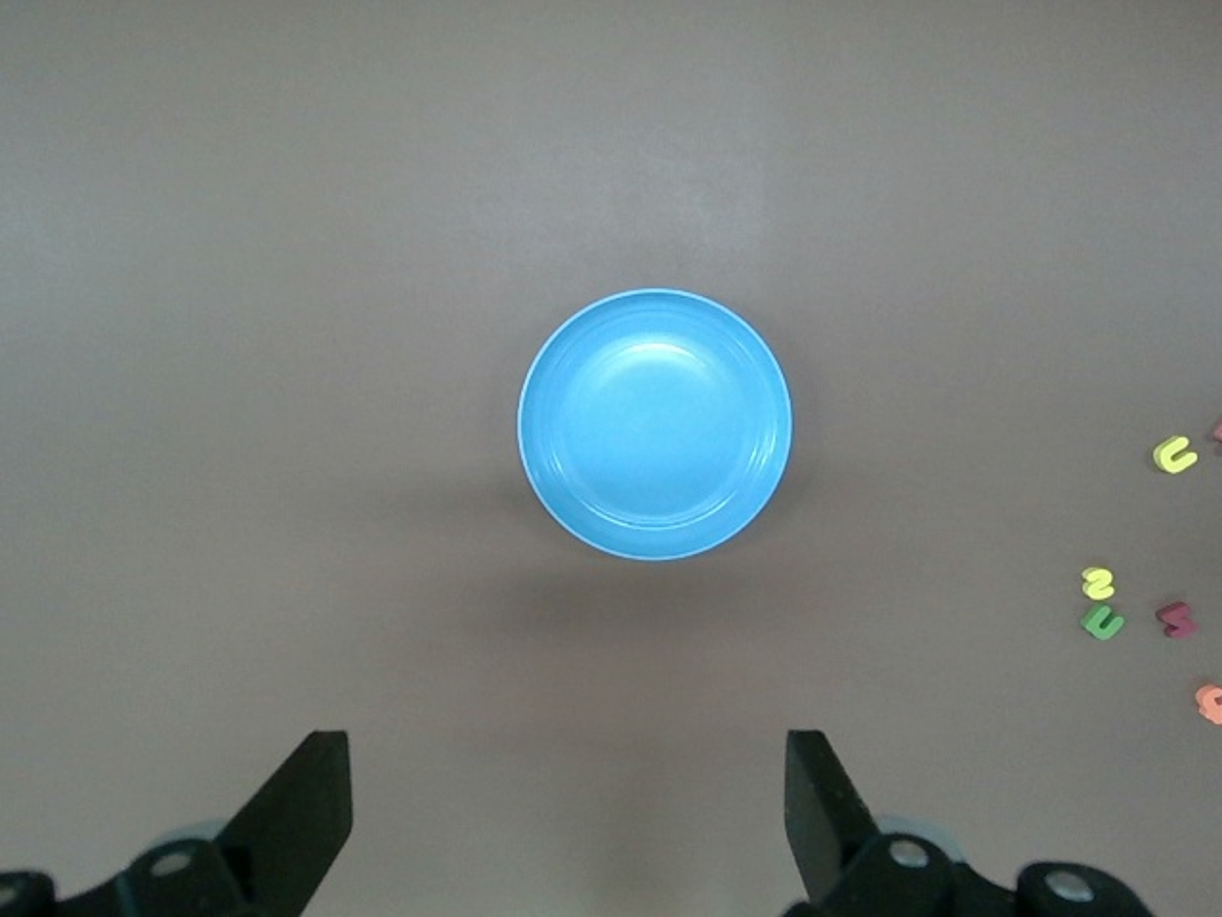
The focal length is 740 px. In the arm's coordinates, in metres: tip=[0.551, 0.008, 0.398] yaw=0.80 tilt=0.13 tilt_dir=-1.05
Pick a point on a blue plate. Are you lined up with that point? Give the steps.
Blue plate: at (655, 426)
Where the gripper would land: (621, 437)
Offset right in the picture ≈ 0.025 m
Offset up in the picture ≈ 0.007 m
Picture right, in the arm's axes = (cos(yaw), sin(yaw)) = (cos(0.80), sin(0.80)) = (0.697, 0.717)
Picture up, in the arm's axes = (-sin(yaw), cos(yaw)) = (-0.717, 0.697)
Move = offset right × picture right + offset up × picture up = 0.025 × (0.697, 0.717) + 0.007 × (-0.717, 0.697) = (0.012, 0.023) m
Goal = tip + move = (0.551, 0.008) + (0.012, 0.023) = (0.563, 0.031) m
Length of the move = √(0.012² + 0.023²) = 0.026 m
Lined up (within 0.02 m)? 0.026 ≥ 0.02, so no
